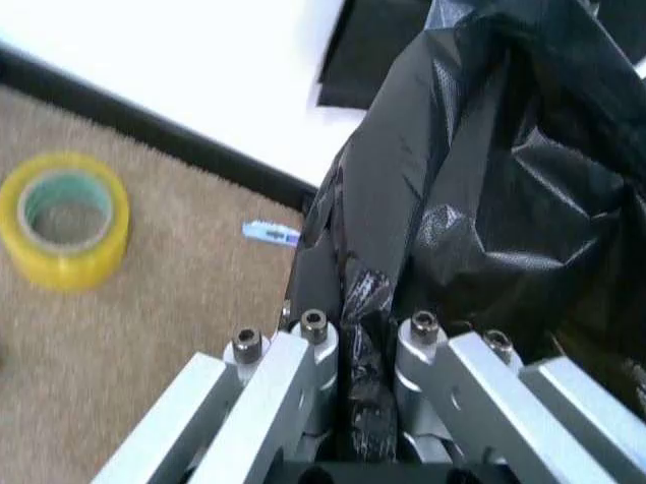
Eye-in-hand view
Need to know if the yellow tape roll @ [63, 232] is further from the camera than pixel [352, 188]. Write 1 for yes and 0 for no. 1
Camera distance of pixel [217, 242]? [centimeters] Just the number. 48.8
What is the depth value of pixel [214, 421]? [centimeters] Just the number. 7.5
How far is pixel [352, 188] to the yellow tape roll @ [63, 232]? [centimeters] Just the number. 42.4
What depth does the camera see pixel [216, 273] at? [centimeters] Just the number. 47.0
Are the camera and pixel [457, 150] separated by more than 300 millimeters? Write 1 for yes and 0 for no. 0
